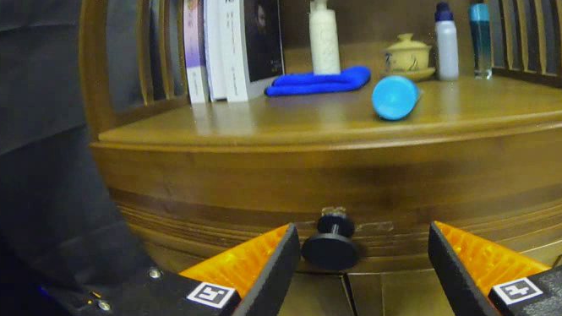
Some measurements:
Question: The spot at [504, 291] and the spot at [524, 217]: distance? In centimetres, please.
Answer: Around 15.5 cm.

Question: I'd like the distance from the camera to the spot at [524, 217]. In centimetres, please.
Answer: The camera is 15.6 cm from the spot at [524, 217].

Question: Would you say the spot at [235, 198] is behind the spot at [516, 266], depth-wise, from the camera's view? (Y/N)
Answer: Y

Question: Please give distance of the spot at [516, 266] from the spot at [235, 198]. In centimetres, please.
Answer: Somewhere around 19.4 cm.

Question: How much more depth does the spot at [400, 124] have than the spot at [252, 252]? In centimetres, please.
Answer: By about 4.0 cm.

